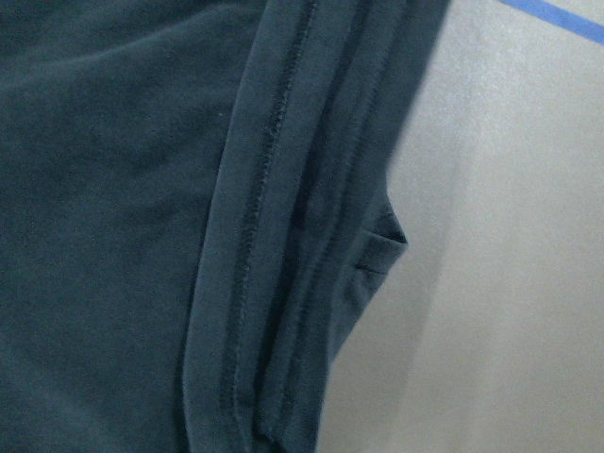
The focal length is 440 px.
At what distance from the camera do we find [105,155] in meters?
0.188

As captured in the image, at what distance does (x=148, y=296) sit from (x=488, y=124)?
0.583ft

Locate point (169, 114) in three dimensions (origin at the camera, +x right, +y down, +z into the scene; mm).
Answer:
(-59, -49, 192)

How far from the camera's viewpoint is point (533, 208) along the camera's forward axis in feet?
0.694

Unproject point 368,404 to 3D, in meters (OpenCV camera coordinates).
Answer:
(0.029, 0.080, 0.195)

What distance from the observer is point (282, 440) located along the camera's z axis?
0.180 meters

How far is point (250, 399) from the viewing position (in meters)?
0.181

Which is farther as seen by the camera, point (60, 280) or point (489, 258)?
point (489, 258)

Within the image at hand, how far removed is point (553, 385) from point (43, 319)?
0.228 metres

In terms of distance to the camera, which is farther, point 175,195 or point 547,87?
point 547,87

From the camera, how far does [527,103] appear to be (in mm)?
217

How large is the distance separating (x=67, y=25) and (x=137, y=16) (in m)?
0.031

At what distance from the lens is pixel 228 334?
0.181 meters

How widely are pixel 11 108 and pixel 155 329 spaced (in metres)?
0.114

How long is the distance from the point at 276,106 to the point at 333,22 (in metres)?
0.048

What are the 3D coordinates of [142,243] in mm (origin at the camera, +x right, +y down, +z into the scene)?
(-69, 8, 186)

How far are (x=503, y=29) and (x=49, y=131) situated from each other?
22.1 cm

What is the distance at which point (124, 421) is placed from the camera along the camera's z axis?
178mm

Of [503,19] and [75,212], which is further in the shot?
[503,19]

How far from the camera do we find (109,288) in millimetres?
182

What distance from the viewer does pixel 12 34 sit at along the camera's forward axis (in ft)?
0.633
